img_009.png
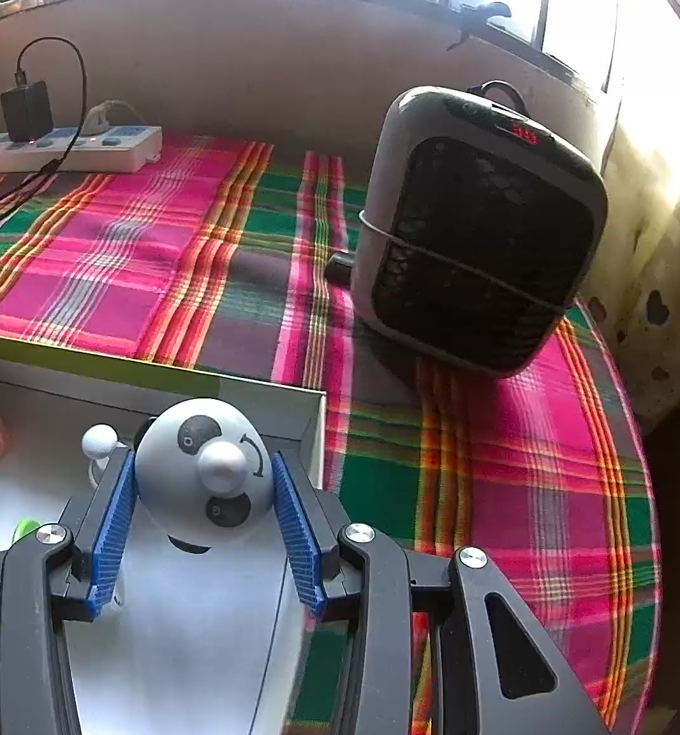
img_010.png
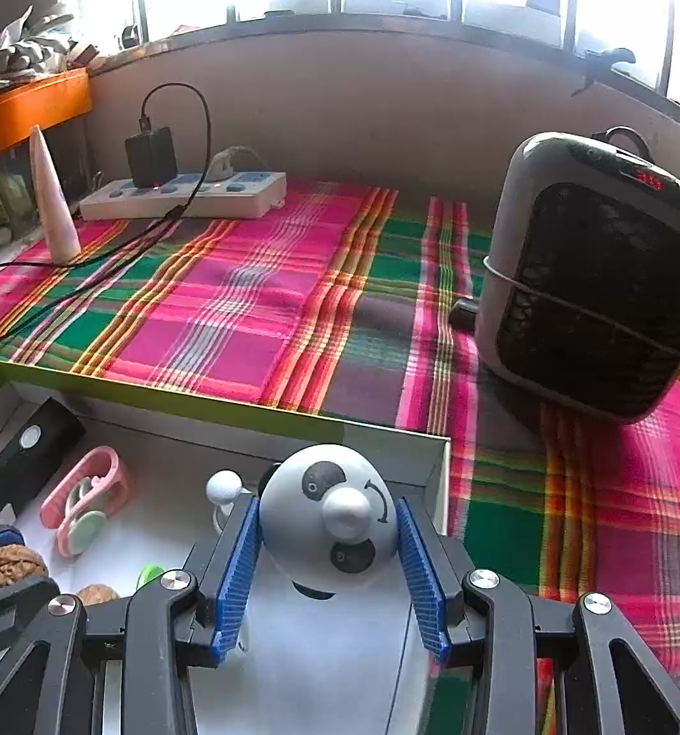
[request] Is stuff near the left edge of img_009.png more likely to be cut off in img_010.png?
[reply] No.
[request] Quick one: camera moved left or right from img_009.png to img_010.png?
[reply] Left.
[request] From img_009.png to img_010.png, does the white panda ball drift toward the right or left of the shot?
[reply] Right.
